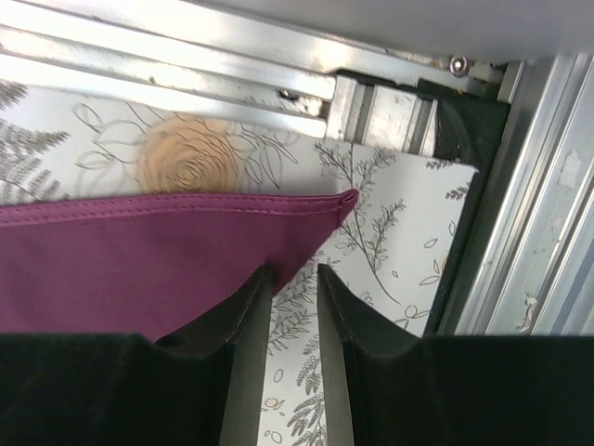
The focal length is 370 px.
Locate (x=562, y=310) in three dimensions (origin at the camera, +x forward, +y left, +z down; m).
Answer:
(0.199, -0.146, 0.046)

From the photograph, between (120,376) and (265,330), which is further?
(265,330)

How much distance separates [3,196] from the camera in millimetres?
134

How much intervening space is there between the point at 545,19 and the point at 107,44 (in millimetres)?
157

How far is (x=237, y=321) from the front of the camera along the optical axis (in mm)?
88

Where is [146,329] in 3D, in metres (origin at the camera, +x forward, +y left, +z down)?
(0.158, 0.066, 0.044)

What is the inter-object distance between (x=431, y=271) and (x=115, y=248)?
0.141 metres

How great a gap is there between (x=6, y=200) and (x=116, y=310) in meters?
0.058

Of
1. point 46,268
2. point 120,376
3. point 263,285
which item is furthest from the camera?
point 46,268

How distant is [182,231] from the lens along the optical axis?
0.145m

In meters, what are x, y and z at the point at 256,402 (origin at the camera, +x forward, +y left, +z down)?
(0.101, 0.011, 0.049)

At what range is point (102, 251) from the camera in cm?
14.4

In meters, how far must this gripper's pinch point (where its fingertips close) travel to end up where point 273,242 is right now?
0.016

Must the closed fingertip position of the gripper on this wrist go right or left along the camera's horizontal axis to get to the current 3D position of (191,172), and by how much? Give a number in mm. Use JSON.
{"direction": "left", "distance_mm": 40}

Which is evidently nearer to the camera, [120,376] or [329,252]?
[120,376]

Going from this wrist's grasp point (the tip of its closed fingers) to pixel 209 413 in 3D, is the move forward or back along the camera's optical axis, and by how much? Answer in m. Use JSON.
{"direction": "back", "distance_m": 0.091}

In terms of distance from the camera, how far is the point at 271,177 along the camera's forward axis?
149 mm

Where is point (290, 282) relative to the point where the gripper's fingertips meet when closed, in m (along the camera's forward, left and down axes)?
(0.016, 0.001, 0.006)

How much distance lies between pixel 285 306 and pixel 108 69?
122 millimetres

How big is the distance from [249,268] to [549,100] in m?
0.152

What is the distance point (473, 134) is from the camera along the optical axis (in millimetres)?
176

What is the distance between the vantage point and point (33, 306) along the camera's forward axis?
14.6cm

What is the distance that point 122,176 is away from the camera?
5.49 inches

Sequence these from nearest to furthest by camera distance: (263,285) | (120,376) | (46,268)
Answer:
(120,376) → (263,285) → (46,268)

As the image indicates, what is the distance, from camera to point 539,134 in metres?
0.165

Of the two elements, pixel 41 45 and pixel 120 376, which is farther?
pixel 41 45
